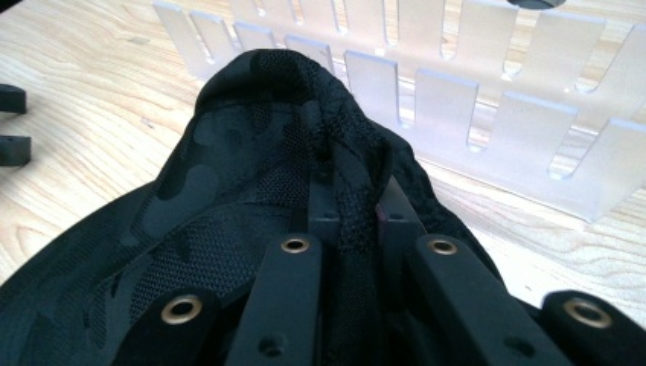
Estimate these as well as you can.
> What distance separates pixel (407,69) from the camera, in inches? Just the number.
9.1
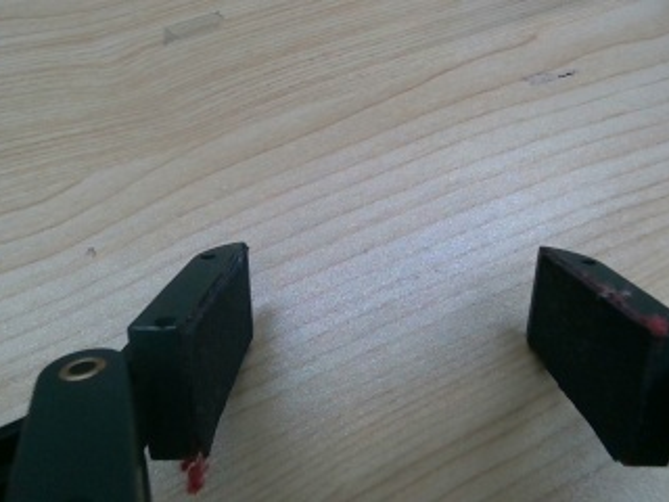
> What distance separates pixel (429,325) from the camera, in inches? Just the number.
4.3
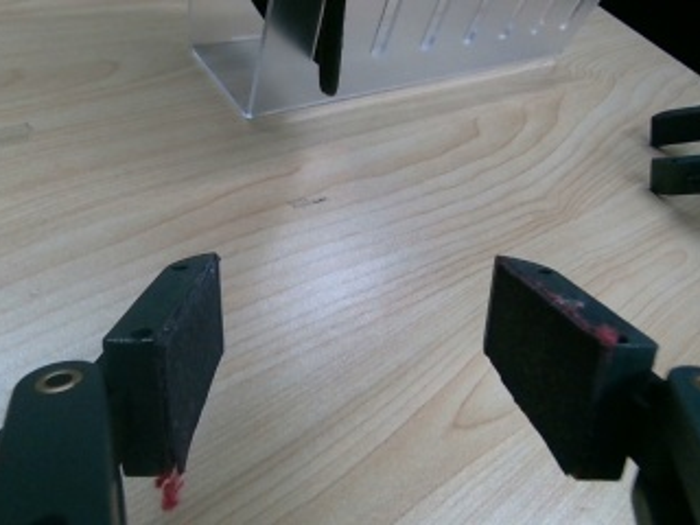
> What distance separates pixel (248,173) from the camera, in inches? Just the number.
8.3
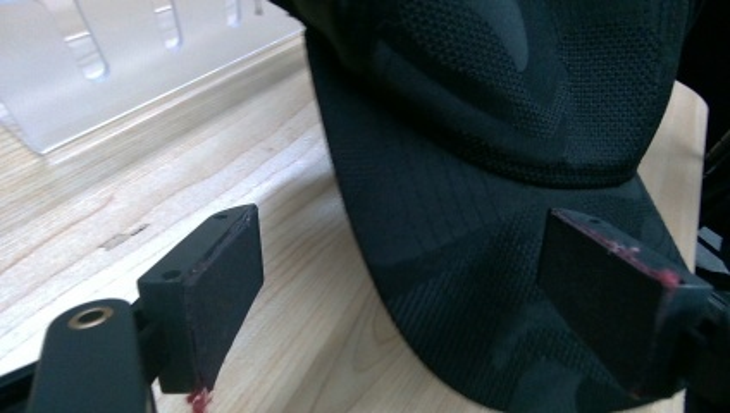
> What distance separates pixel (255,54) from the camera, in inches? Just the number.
9.4
